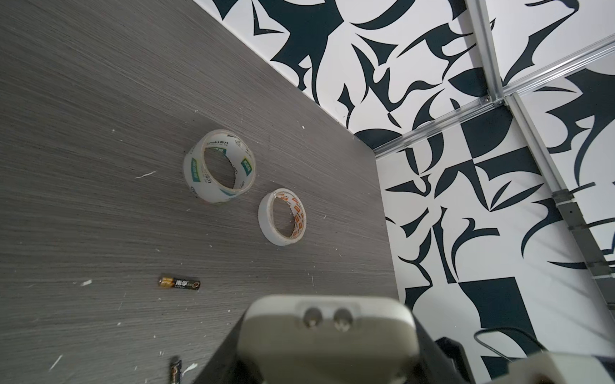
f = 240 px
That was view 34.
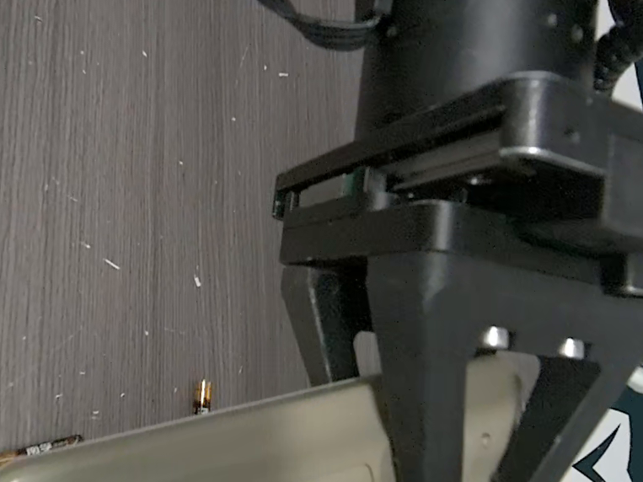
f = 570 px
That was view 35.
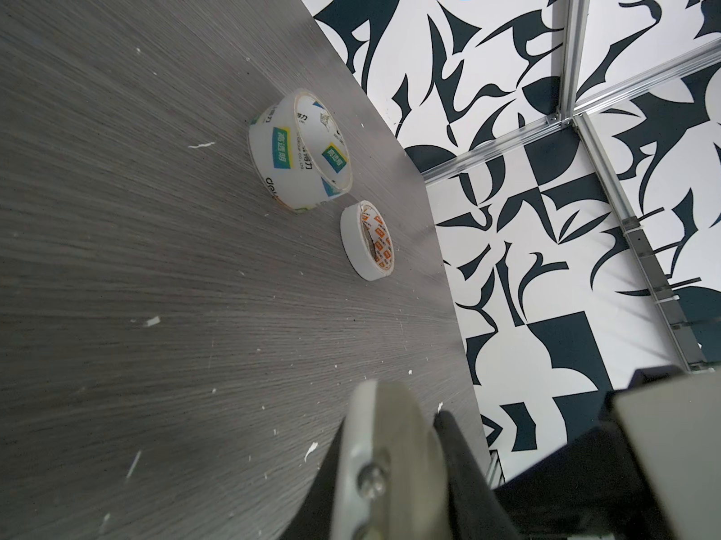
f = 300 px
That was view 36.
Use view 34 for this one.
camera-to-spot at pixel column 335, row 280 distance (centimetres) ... 51
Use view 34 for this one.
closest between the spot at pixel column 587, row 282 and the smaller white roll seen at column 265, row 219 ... smaller white roll seen at column 265, row 219
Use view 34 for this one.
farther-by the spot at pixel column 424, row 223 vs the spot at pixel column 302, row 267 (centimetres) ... 32
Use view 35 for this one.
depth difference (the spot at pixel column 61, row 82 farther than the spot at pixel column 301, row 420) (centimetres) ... 20
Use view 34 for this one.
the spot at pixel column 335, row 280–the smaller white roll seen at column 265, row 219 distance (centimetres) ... 22
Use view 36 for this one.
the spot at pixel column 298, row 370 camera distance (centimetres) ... 24
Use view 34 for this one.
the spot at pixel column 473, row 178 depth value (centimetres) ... 70
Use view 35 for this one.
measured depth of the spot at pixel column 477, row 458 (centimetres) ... 14
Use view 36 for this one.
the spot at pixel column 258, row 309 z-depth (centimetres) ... 22
